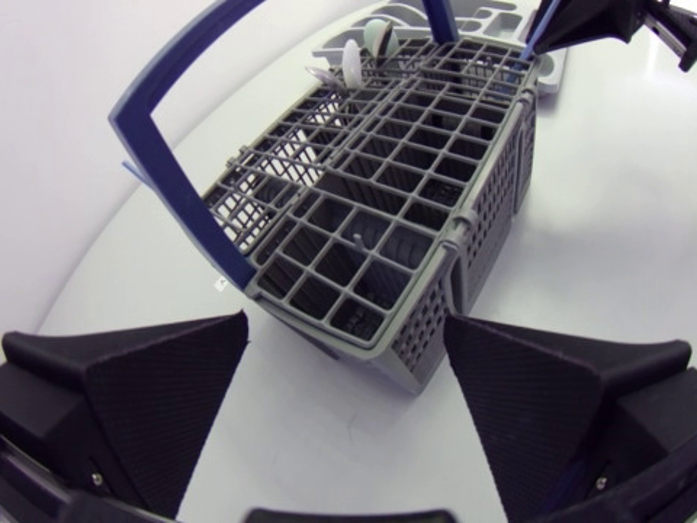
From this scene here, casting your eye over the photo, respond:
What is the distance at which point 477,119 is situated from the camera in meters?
0.14

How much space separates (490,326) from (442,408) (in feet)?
0.45

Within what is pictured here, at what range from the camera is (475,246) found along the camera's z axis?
0.15 m

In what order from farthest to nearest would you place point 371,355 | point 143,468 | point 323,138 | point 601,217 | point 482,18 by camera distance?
point 482,18, point 601,217, point 323,138, point 371,355, point 143,468

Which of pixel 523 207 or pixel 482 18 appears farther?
pixel 482 18

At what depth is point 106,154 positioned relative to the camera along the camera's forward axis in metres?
0.45

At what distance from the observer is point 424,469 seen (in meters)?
0.17

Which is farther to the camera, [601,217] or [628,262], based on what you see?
[601,217]

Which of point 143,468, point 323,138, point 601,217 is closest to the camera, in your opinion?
point 143,468

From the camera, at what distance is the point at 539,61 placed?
0.519ft

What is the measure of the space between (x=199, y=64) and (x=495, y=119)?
610 millimetres

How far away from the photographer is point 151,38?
1.365 ft

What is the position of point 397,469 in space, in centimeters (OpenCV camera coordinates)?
(3.0, 13.4, 17.8)

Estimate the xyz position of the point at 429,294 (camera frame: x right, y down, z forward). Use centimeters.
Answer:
(3.2, 1.3, 13.0)

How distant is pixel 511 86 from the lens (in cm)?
15.1

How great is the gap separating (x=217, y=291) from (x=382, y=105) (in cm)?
23.4

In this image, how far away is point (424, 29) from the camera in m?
0.37

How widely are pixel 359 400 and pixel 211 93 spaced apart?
2.072 ft

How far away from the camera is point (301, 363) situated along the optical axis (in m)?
0.24

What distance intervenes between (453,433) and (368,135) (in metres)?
0.18

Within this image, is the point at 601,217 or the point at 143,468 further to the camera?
the point at 601,217

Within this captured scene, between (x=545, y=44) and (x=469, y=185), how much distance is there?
0.416 ft

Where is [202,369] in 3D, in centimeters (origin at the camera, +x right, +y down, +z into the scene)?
(-3.7, 2.8, 7.6)
